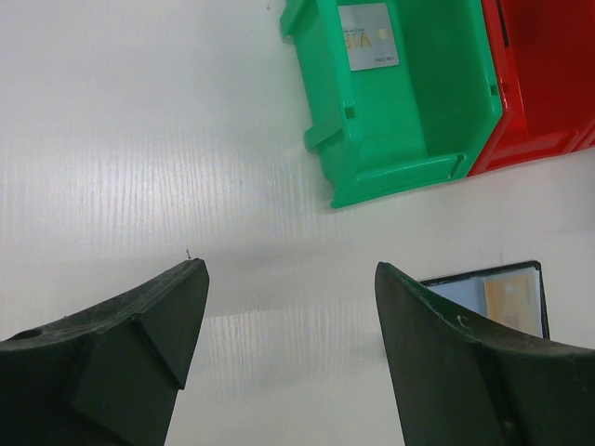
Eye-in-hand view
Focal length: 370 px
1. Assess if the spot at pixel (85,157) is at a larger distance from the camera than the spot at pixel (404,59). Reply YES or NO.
NO.
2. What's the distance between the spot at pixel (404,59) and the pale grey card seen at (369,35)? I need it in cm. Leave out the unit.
3.8
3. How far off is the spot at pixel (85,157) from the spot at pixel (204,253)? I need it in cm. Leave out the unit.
10.4
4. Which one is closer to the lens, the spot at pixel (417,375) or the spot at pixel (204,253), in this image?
spot at pixel (417,375)
